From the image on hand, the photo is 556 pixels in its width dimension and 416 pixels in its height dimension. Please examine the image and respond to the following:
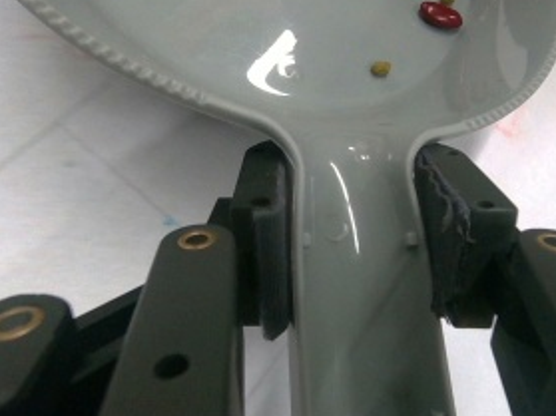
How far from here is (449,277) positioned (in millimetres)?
82

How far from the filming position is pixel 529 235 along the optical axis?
76mm

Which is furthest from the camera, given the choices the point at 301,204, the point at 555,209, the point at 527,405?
the point at 555,209

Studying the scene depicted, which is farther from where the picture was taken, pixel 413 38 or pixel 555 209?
pixel 555 209

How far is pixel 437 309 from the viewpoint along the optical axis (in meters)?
0.086

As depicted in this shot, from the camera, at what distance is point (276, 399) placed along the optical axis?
0.402ft

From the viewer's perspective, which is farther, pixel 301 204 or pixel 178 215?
pixel 178 215

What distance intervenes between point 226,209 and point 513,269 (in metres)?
0.058

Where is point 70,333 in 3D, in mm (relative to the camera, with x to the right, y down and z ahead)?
(-29, 18, 64)

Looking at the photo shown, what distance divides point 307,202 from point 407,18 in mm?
84

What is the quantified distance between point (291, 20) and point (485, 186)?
78 millimetres

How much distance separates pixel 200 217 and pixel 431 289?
73 millimetres

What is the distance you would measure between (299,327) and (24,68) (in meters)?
0.111

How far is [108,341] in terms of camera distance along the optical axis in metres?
0.074

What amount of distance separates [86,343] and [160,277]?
16 millimetres

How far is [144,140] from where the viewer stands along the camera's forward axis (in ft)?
0.446

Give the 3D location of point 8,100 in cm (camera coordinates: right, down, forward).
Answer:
(-7.5, -3.0, 13.0)

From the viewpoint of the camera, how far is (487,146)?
0.165 metres

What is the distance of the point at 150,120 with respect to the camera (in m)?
0.138

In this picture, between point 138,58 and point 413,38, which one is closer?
point 138,58

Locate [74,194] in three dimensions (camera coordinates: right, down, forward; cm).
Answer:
(-5.6, -0.4, 12.7)

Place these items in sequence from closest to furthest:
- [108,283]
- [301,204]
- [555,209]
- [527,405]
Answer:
[527,405] < [301,204] < [108,283] < [555,209]

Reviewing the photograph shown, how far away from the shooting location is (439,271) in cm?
8.6
